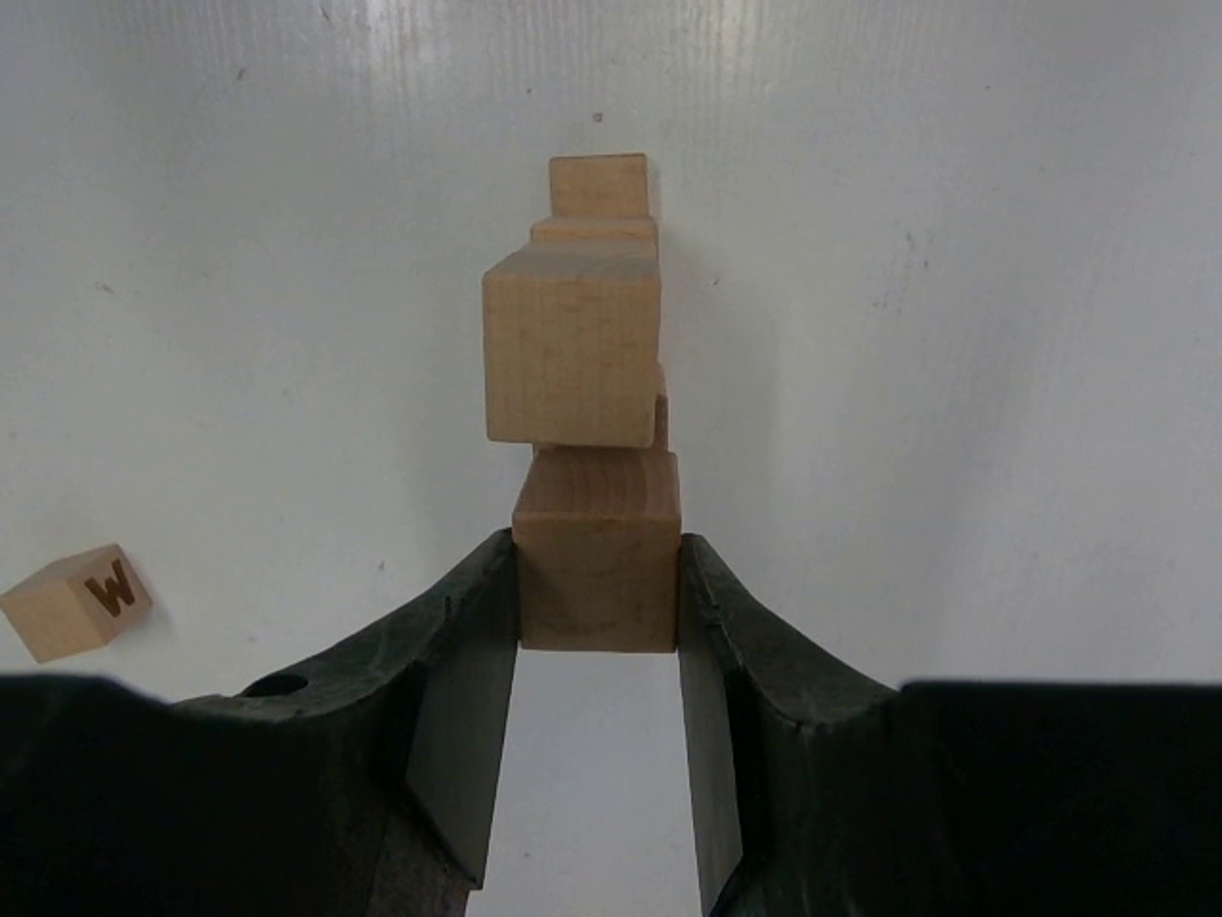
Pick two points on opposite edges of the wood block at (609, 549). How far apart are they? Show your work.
Real size: about 2.8 cm
Opposite edges: (519, 547), (677, 552)
Size in pixels = sqrt((677 - 519)^2 + (552 - 547)^2) = 158 px
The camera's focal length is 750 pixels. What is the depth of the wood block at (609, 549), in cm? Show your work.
Distance = focal length * real size / size in pixels = 750 * 2.8 / 158 = 13.3 cm
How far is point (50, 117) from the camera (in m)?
0.238
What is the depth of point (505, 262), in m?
0.133
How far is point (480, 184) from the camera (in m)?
0.244
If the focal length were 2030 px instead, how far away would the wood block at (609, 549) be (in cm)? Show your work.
Distance = focal length * real size / size in pixels = 2030 * 2.8 / 158 = 36.0 cm
